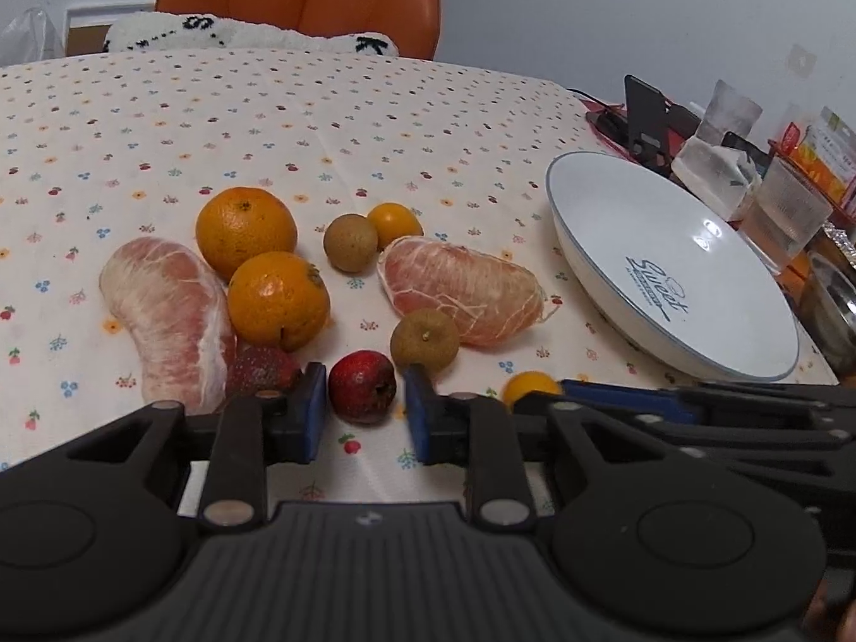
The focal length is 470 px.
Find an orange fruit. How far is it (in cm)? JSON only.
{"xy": [244, 222], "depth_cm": 18.3}
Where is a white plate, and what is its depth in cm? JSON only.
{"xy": [672, 276], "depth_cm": 27.7}
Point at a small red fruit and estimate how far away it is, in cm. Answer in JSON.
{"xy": [363, 381], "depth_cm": 15.5}
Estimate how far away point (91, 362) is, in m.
0.154
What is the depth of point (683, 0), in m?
0.753
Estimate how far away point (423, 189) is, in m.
0.289
